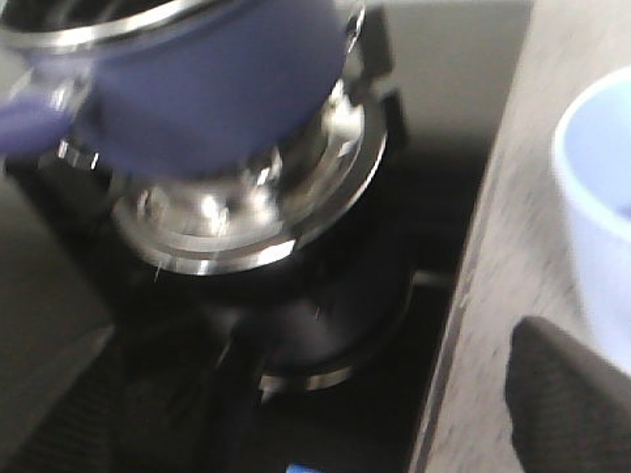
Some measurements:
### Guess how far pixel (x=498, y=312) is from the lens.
Pixel (x=498, y=312) sits about 0.309 meters away.

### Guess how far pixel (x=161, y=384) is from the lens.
Pixel (x=161, y=384) sits about 0.326 meters away.

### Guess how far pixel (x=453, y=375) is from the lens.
Pixel (x=453, y=375) sits about 0.295 meters away.

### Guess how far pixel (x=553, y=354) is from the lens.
Pixel (x=553, y=354) sits about 0.096 meters away.

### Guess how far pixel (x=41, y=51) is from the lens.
Pixel (x=41, y=51) sits about 0.264 meters away.

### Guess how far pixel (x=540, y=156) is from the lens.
Pixel (x=540, y=156) sits about 0.364 meters away.

